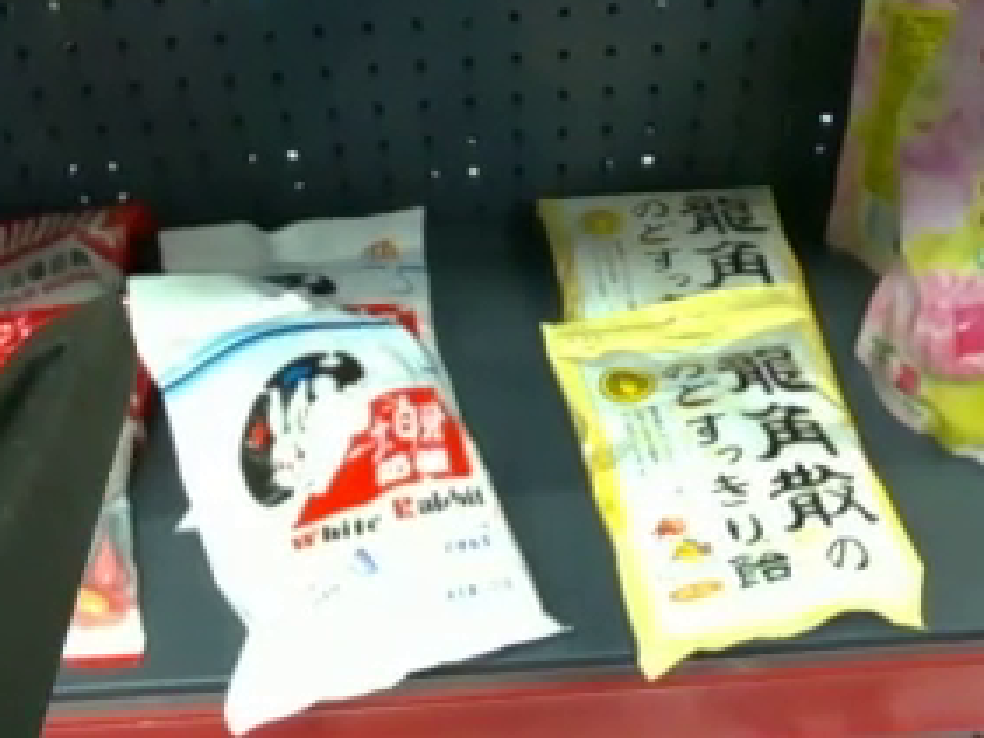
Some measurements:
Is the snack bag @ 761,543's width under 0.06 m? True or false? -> false
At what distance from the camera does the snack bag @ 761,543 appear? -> about 0.464 m
